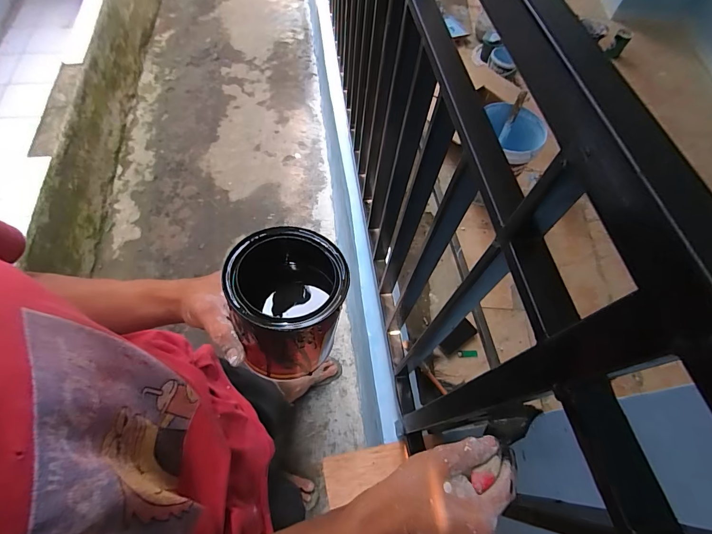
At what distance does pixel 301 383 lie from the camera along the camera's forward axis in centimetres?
131.6

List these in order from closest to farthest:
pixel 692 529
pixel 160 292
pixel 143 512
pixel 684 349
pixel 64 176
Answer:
pixel 684 349
pixel 692 529
pixel 143 512
pixel 160 292
pixel 64 176

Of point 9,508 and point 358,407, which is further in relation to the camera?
point 358,407

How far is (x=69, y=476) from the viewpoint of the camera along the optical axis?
0.207 meters

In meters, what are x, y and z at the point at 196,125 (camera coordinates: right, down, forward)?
(-0.953, -0.846, 2.117)

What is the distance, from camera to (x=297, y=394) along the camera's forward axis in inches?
51.64

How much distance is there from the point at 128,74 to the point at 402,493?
2664mm

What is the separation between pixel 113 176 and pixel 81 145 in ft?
0.881

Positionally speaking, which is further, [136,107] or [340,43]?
[136,107]

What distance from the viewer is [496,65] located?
203.4 centimetres

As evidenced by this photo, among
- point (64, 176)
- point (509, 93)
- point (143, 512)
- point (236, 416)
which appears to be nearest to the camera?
point (143, 512)

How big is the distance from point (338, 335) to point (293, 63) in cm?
193.0

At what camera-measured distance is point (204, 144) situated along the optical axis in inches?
79.67

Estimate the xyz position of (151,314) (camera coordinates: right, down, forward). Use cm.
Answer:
(-21.8, 5.1, 37.8)

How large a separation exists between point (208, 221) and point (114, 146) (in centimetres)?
66.1

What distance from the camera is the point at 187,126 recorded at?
211.2 centimetres

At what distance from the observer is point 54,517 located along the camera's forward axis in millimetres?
192

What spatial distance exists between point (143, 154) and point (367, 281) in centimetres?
168.1

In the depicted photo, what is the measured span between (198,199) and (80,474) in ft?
6.001

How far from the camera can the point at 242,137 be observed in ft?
6.806

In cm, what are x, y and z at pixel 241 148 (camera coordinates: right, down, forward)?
(-65.6, -67.6, 202.3)

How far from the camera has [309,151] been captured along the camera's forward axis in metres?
2.055

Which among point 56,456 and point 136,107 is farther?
point 136,107
